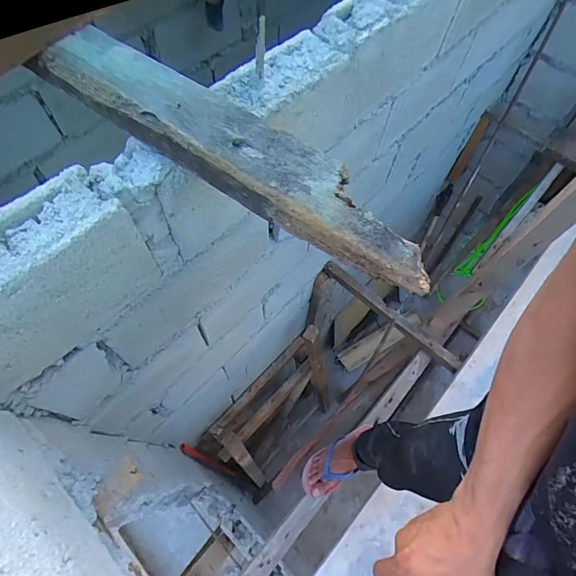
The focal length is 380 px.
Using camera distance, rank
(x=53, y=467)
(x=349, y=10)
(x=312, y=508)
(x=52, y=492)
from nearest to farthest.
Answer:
(x=52, y=492) < (x=53, y=467) < (x=349, y=10) < (x=312, y=508)

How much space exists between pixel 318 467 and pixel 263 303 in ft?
1.684

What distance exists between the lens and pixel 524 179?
243.3cm

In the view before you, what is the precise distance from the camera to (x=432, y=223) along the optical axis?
2.763m

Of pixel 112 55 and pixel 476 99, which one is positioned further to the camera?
pixel 476 99

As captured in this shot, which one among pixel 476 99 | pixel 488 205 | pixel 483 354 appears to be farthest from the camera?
pixel 488 205

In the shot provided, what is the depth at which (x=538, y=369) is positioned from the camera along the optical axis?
28.8 centimetres

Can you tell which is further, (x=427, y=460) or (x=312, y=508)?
(x=312, y=508)

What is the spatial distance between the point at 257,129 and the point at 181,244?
25.1 centimetres

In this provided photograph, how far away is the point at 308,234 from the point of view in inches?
16.46

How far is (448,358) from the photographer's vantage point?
4.186 feet

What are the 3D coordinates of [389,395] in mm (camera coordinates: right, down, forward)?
(332, 351, 1253)

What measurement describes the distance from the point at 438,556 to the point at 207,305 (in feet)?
2.177

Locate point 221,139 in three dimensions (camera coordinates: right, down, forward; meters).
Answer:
(-0.078, -0.173, 0.446)

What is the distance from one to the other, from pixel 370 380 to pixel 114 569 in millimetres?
1703

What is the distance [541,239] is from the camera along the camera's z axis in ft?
2.484

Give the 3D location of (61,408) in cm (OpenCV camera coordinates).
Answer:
(-39.3, 21.0, 66.4)

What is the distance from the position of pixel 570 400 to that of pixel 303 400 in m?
2.593

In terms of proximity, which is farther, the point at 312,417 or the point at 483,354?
the point at 312,417

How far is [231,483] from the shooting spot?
236.0 centimetres

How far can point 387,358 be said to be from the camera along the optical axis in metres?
1.809

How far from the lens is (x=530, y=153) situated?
2119 millimetres

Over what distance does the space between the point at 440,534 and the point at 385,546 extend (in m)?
0.842
